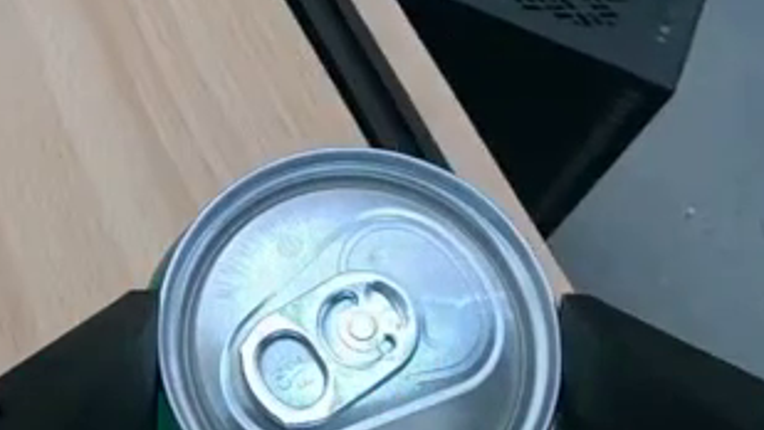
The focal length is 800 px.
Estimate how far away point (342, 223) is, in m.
0.104
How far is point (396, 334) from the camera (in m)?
0.097
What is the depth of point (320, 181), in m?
0.107
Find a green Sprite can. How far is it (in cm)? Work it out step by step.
Location: (357, 320)
Edge pixels: (162, 369), (557, 380)
Size in pixels = sqrt((557 - 162)^2 + (380 - 369)^2) = 395 px
Physical size ≈ 4.8 cm
Depth = focal length * physical size / size in pixels = 800 * 4.8 / 395 = 9.7 cm
